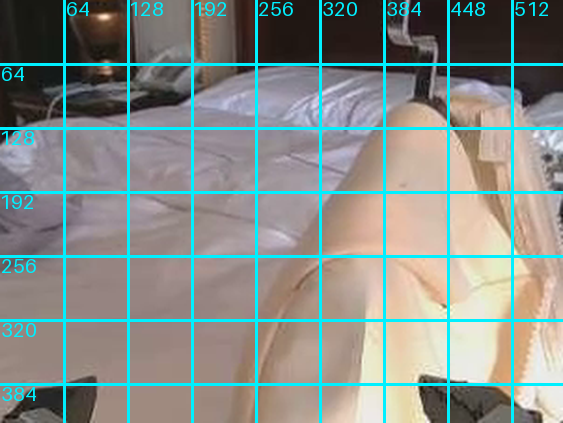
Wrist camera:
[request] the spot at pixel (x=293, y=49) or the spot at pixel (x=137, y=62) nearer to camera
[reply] The spot at pixel (x=293, y=49).
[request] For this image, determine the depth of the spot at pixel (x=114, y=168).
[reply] 143 centimetres.
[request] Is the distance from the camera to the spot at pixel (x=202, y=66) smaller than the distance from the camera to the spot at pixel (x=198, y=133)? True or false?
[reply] False.
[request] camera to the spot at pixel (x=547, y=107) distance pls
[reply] 162 centimetres.
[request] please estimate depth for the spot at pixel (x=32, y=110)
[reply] 241 centimetres.
